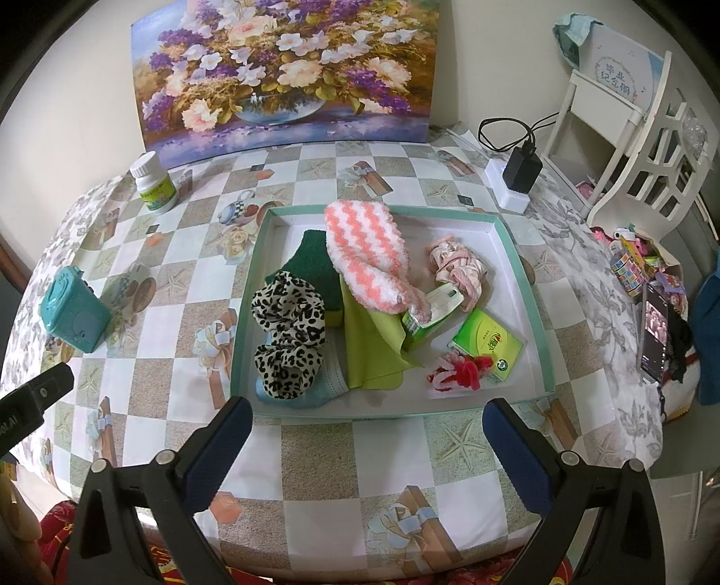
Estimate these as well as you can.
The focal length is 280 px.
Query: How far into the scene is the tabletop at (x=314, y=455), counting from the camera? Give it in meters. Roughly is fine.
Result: ~0.20 metres
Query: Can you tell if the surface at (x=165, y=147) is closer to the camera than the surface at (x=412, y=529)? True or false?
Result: False
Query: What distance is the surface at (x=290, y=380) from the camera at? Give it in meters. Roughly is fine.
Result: ~0.20 metres
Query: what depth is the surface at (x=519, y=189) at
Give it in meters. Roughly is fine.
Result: ~0.35 metres
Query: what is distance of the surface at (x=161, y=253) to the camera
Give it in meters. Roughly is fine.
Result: ~0.30 metres
